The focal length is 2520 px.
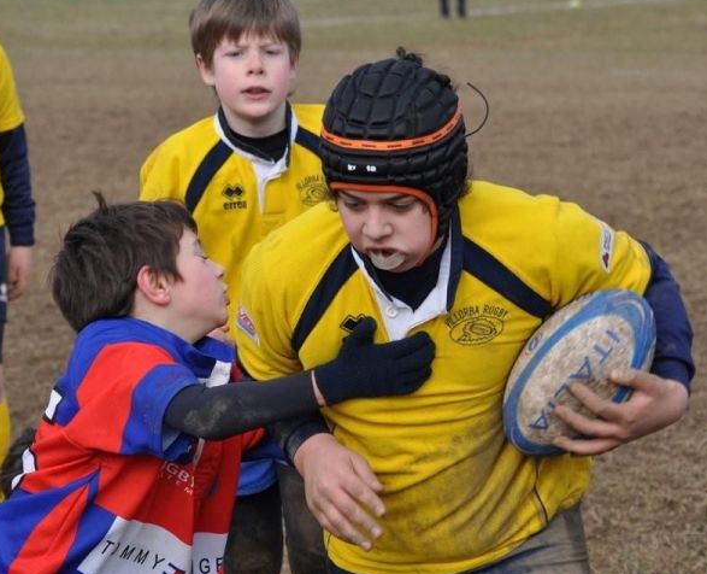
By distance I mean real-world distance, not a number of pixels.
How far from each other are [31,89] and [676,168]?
1512 centimetres

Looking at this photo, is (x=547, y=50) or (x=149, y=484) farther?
(x=547, y=50)

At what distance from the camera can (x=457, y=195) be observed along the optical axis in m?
5.84

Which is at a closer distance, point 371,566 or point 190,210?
point 371,566

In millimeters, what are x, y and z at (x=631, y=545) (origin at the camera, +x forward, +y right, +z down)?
(9573, 1055, 979)

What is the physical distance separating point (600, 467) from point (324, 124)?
548cm

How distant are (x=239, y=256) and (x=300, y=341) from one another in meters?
2.16

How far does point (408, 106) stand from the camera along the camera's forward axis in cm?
558

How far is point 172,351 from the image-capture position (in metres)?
6.22

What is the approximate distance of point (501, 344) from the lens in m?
6.04

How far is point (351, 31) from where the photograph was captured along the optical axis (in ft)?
182

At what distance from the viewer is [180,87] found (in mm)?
36436

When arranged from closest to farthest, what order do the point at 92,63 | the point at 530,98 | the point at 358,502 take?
the point at 358,502, the point at 530,98, the point at 92,63

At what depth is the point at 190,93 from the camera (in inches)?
1371

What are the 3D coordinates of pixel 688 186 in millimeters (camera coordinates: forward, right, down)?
(21618, 2867, -861)

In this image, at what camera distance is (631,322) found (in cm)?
584

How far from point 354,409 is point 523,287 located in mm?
524

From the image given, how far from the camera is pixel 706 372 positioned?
43.2 feet

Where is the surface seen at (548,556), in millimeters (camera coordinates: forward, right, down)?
(6288, 486, 670)

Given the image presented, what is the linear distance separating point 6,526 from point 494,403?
1242 millimetres

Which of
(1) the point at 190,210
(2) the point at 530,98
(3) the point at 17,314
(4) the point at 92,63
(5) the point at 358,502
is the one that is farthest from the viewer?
(4) the point at 92,63

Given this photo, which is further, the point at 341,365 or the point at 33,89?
the point at 33,89

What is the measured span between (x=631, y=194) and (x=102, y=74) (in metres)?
20.2
